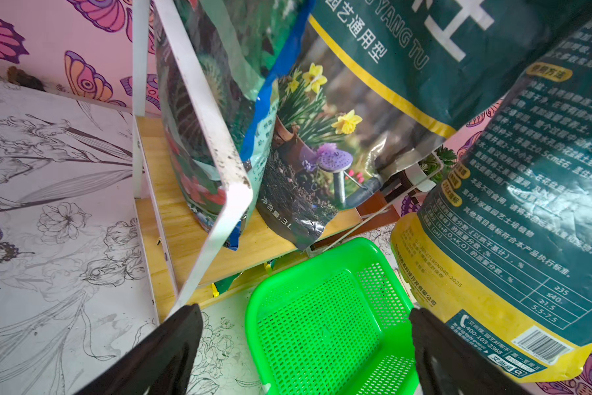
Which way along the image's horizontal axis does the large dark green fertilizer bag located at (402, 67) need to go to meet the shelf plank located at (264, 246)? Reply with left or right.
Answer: left
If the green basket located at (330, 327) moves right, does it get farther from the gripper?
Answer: yes
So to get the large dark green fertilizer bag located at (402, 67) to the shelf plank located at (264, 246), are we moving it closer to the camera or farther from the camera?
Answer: farther
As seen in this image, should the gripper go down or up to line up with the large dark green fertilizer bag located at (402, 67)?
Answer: up
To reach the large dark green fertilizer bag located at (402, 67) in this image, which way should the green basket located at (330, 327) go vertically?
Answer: up
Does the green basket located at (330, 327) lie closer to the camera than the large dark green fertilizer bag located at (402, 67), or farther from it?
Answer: farther
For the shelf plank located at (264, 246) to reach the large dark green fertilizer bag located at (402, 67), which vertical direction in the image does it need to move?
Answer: up
